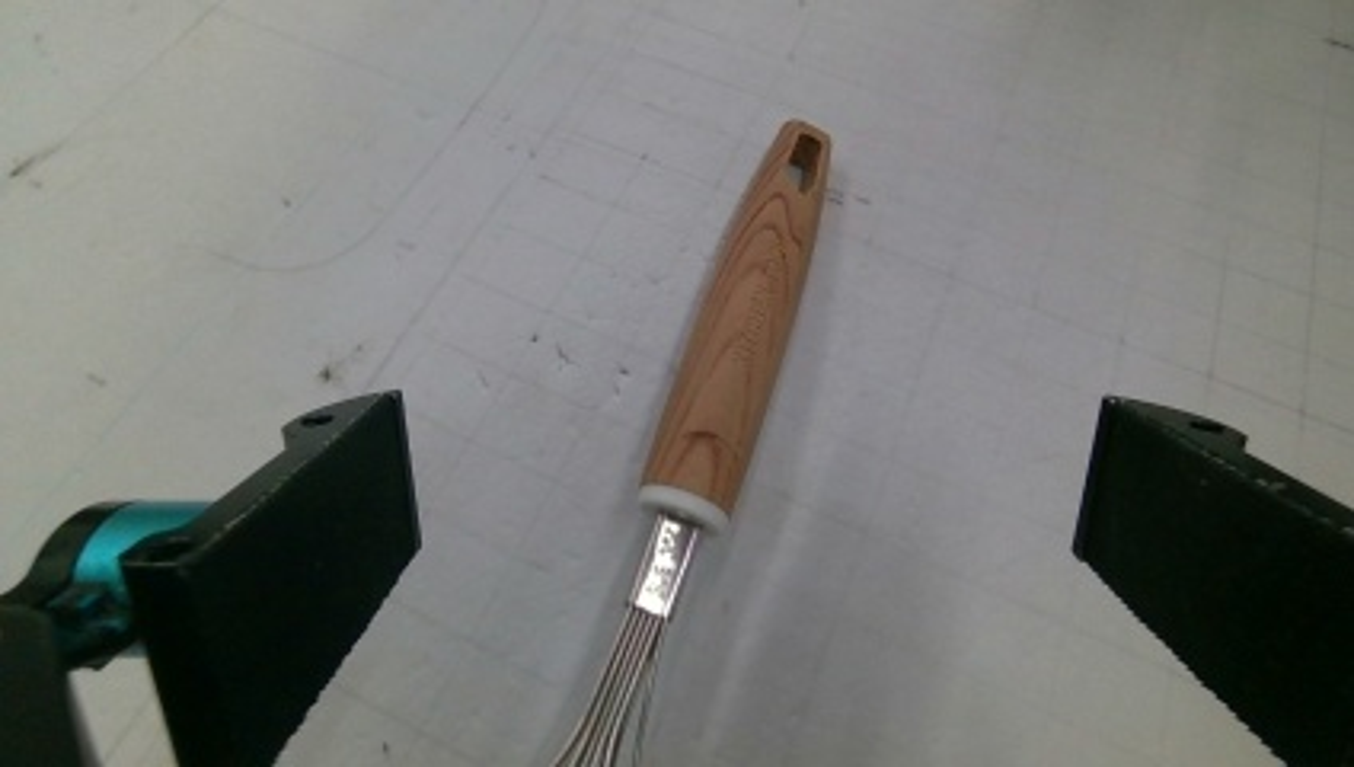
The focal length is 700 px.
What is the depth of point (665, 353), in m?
0.181
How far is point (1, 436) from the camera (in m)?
0.165
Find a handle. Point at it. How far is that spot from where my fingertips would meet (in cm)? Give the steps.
Where the fingertips would meet: at (736, 429), depth ≈ 11.4 cm
Handle: at (745, 321), depth ≈ 16.2 cm
Forward = object depth - fingertip depth = 16.2 - 11.4 = 4.8 cm
Right of the fingertips ≈ 0.6 cm
Down from the fingertips ≈ -2.2 cm
Total distance = √(forward² + right² + down²) = √(4.8² + 0.6² + (-2.2)²) = 5.3 cm
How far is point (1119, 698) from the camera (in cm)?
15.0
